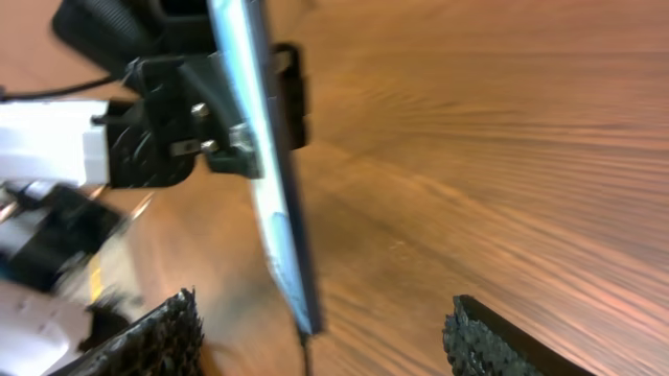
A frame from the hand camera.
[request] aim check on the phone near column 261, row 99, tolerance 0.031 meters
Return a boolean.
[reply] false
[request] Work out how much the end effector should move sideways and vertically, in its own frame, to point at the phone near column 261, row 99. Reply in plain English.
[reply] You'd move 0.024 meters to the left and 0.050 meters up.
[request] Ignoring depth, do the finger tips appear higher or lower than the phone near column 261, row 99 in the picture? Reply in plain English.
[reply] The finger tips are lower in the picture.
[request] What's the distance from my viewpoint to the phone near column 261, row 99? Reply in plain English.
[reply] The phone near column 261, row 99 sits 0.116 meters from the camera.
